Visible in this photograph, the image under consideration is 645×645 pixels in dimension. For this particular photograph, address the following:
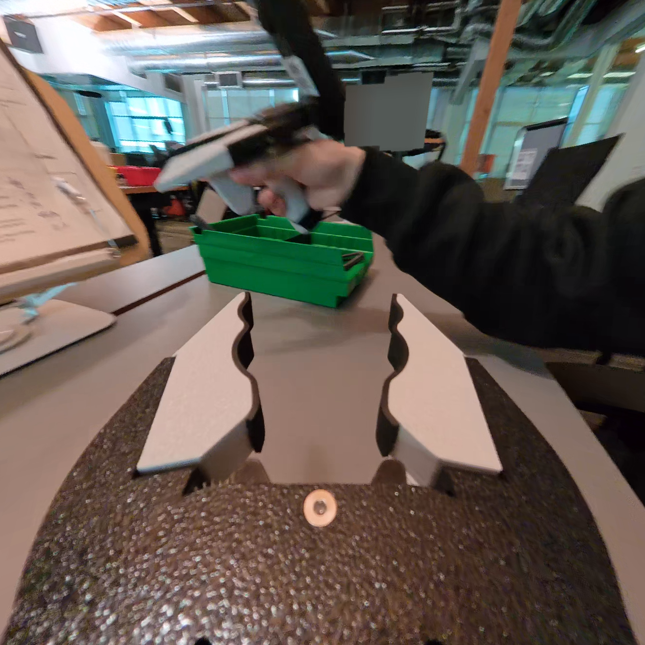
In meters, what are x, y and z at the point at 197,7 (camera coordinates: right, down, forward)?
(-2.026, -5.114, 4.394)

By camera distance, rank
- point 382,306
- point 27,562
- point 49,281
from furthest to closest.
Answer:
point 382,306, point 49,281, point 27,562

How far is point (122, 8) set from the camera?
4.34 meters

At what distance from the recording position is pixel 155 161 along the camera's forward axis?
450.1cm

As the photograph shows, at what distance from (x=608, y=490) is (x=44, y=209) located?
1.863 ft

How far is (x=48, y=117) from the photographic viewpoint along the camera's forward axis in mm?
310

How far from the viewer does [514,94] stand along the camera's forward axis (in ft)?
16.23

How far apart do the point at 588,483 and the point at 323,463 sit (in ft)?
0.67

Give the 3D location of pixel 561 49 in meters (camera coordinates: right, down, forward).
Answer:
(3.190, -3.634, 3.607)

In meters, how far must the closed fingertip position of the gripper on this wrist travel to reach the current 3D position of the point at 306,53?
0.22

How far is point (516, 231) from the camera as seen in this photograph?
10.68 inches

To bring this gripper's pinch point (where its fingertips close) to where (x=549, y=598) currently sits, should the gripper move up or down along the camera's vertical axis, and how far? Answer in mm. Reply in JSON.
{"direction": "down", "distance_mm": 55}

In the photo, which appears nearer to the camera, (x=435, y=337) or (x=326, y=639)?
(x=326, y=639)

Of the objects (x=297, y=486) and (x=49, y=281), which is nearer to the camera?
(x=297, y=486)

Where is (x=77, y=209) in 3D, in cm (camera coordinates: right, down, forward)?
(-28.1, -13.0, 31.0)

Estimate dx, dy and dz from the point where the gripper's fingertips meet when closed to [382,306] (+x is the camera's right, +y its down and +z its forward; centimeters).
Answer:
(10.4, -1.3, 31.4)

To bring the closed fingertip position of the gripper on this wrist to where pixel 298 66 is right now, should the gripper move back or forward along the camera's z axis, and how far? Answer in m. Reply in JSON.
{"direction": "forward", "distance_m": 0.077}

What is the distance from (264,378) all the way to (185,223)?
5.17 metres

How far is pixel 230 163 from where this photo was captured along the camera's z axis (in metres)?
0.22

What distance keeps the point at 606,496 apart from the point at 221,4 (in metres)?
6.82

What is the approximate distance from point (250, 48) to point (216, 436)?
7.03m

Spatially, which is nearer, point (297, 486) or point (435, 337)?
point (297, 486)

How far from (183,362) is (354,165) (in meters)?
0.26

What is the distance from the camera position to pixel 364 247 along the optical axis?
575 mm

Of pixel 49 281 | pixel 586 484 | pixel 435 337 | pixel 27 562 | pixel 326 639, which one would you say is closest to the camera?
pixel 326 639

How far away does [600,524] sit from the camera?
0.599 ft

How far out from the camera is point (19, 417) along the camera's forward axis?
237mm
